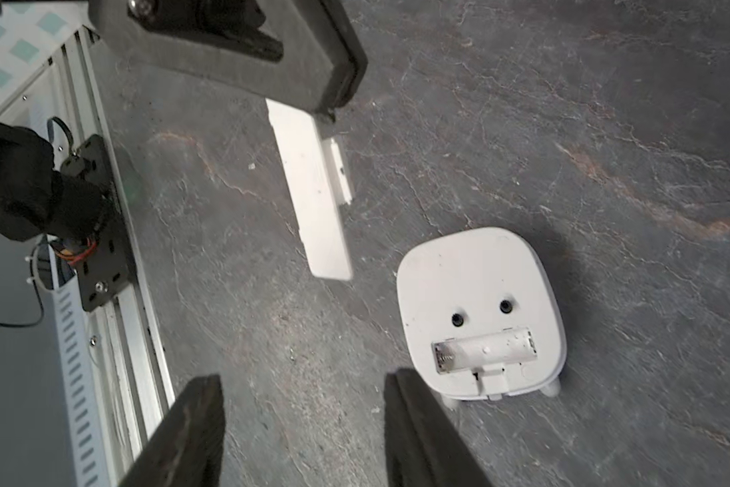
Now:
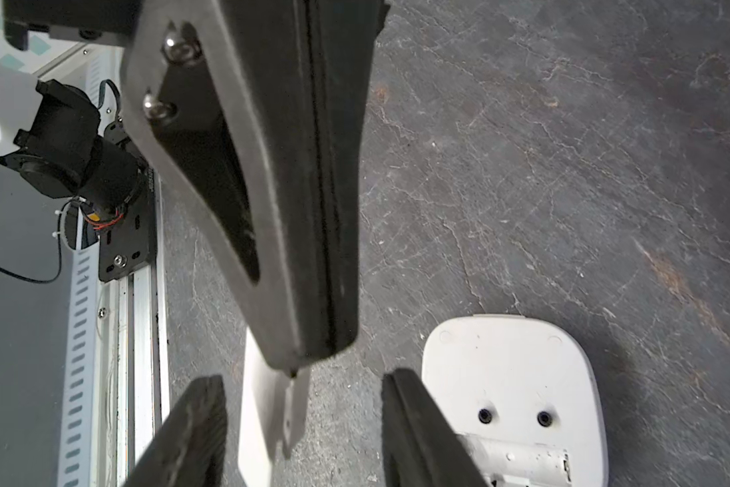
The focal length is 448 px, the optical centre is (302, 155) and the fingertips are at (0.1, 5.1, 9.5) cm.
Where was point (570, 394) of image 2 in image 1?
[523, 281]
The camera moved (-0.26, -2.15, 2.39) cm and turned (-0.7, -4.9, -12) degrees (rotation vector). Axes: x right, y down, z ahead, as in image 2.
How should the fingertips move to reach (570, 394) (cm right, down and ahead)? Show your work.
In image 1: (523, 281)
Lens distortion: small, but non-square pixels can throw off triangulation
Depth ≈ 23.3 cm
Right of the camera ≈ 14.0 cm
Down from the camera ≈ 11.6 cm
From the fingertips = (right, down, depth) - fingertips = (14.0, 11.6, 23.3) - (0.1, 5.1, 9.5) = (13.9, 6.5, 13.8) cm
Between the fingers? no
